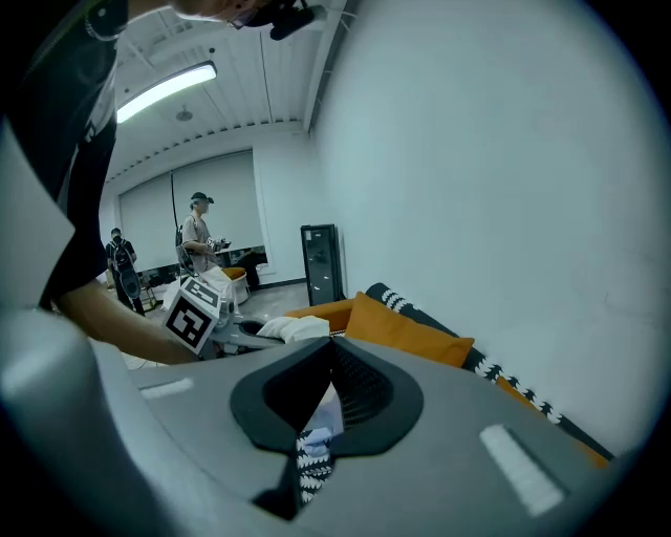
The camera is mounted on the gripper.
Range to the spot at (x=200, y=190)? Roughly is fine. Depth: 230 centimeters.
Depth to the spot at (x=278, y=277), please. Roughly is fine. Estimated at 294 centimeters.
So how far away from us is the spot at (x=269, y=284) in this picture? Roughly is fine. Somewhere near 293 centimeters.
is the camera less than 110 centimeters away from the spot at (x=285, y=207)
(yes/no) No
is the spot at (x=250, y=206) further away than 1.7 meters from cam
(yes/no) Yes
